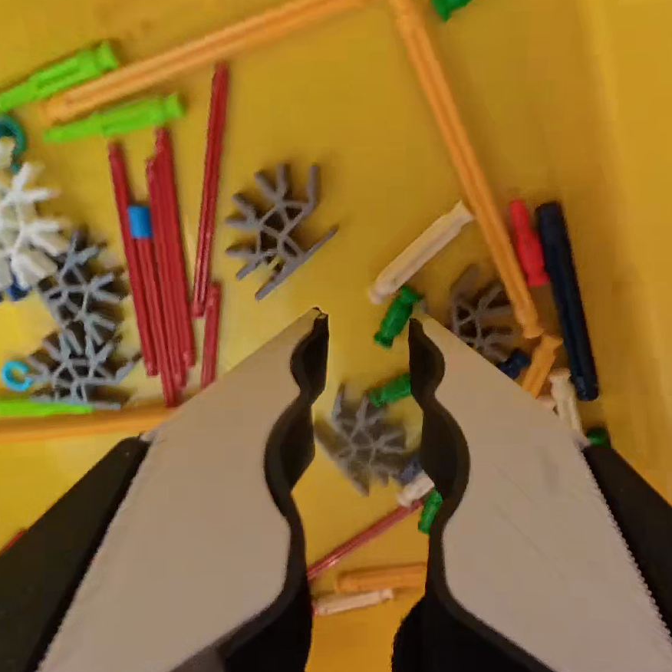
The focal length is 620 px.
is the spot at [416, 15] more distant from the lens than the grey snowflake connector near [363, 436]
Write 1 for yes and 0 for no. 0
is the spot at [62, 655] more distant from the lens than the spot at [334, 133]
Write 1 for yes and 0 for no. 0
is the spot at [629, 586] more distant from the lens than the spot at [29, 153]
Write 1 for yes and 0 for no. 0
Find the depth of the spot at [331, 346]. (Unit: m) 0.18 m
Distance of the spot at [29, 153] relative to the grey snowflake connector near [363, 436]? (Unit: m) 0.12 m
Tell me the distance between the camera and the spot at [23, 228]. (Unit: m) 0.16 m
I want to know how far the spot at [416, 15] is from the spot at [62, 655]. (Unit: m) 0.13 m
